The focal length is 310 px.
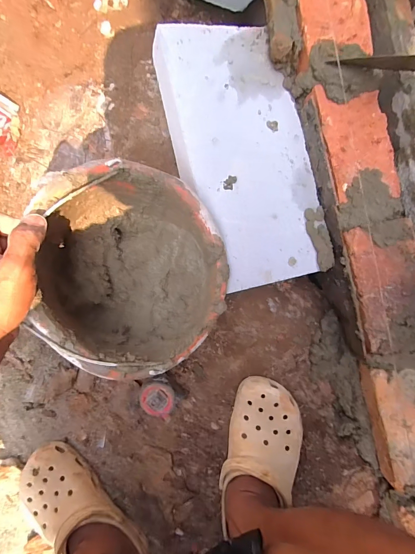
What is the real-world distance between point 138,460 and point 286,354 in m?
0.311

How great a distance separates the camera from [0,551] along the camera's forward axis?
20.77 inches

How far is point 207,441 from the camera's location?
1.711 feet

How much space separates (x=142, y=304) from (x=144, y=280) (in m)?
0.036

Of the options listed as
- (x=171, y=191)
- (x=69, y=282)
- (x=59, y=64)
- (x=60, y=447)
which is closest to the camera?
(x=171, y=191)

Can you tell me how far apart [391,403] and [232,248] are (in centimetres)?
33.1

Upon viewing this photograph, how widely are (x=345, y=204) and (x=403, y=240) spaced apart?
105 millimetres

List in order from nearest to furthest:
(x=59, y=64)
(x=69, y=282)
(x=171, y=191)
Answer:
(x=171, y=191) < (x=69, y=282) < (x=59, y=64)

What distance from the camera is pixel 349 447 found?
52.2 centimetres

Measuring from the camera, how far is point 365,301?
1.533 ft

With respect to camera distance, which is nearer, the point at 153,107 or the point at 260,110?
the point at 260,110

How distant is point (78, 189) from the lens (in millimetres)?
337

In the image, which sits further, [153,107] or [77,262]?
[153,107]

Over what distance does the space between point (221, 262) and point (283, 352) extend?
8.40 inches

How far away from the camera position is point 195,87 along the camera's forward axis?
463mm

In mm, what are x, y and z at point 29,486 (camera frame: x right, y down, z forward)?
(-276, 324, 481)

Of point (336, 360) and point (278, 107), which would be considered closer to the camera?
point (278, 107)

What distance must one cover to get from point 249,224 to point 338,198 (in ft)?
0.447

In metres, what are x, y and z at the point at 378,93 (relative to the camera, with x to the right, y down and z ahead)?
(0.262, -0.281, 0.476)

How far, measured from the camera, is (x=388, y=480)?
487 mm

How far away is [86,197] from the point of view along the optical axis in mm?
387

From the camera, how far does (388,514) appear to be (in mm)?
484

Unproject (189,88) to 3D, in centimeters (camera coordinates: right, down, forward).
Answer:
(-2.6, -28.0, 46.0)
